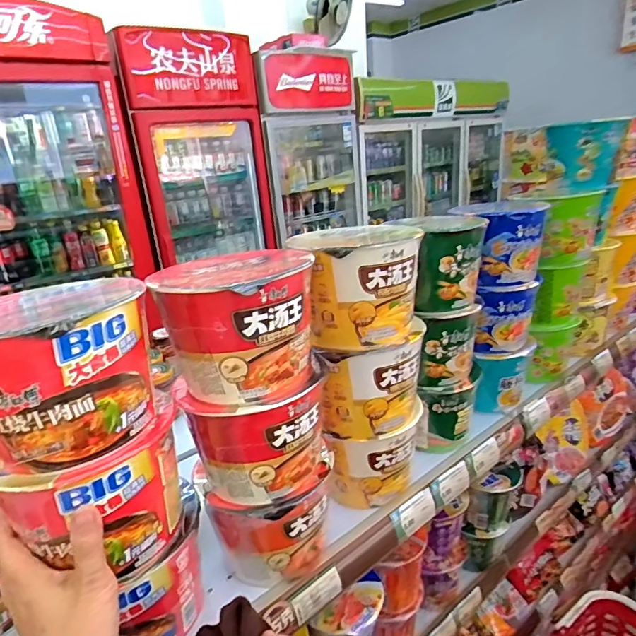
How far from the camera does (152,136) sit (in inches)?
86.66

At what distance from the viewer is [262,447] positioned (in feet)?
1.341

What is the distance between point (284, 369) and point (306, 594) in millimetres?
247

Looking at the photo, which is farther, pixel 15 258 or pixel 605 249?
pixel 15 258

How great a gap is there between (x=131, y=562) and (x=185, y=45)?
90.84 inches

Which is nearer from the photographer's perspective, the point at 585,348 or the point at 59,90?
the point at 585,348

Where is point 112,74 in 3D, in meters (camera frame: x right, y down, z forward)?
(-0.903, -1.067, 2.019)

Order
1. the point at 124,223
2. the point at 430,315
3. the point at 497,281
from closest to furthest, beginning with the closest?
the point at 430,315
the point at 497,281
the point at 124,223

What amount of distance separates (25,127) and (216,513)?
2.131m

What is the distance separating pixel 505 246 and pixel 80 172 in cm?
212.6

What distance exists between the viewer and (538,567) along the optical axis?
3.165 ft

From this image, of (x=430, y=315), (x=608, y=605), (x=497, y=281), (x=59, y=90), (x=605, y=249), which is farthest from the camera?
(x=59, y=90)

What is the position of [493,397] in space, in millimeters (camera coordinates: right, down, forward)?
(272, 123, 713)

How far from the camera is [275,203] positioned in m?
2.669

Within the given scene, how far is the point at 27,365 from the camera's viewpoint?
307 mm

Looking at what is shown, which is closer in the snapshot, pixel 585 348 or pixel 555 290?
pixel 555 290

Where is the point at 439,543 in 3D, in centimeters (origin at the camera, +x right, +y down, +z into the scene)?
(17.9, 33.2, 68.0)

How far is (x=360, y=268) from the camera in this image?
44.0 centimetres

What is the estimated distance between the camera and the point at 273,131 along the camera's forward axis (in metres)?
2.607

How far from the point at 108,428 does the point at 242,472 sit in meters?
0.131

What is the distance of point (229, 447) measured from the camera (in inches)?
16.38

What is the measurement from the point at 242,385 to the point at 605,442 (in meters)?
1.004

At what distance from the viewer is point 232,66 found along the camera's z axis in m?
2.327
